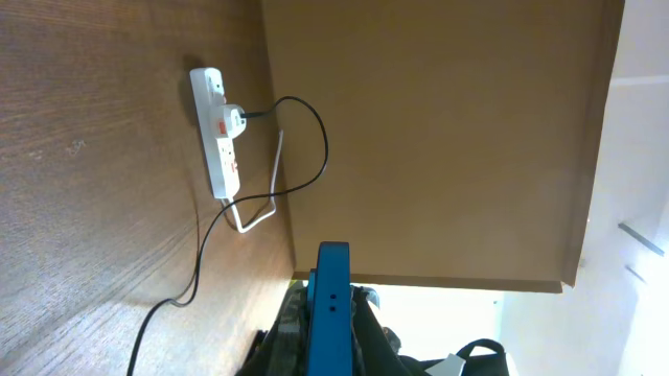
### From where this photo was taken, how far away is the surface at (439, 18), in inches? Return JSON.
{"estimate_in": 30.1}

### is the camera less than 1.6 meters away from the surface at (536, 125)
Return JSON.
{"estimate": true}

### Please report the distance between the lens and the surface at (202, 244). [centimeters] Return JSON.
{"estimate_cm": 51.5}

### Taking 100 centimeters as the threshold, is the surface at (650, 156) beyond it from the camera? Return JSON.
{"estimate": true}

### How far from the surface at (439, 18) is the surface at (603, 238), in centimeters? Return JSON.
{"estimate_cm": 260.7}

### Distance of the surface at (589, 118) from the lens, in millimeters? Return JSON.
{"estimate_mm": 777}

